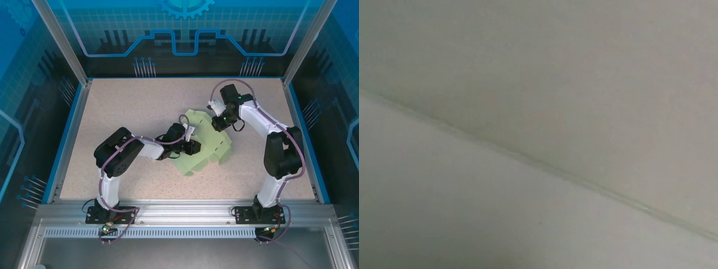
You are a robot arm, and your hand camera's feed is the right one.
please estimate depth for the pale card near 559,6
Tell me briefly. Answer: Along the camera's viewing axis, the pale card near 559,6 is 0.095 meters out.
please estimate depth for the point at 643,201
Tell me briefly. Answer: Along the camera's viewing axis, the point at 643,201 is 0.123 meters out.
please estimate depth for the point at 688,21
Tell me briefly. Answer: Along the camera's viewing axis, the point at 688,21 is 0.097 meters out.
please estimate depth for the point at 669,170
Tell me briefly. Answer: Along the camera's viewing axis, the point at 669,170 is 0.119 meters out.
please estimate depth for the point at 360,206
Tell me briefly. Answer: Along the camera's viewing axis, the point at 360,206 is 0.094 meters out.
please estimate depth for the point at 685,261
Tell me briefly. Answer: Along the camera's viewing axis, the point at 685,261 is 0.126 meters out.
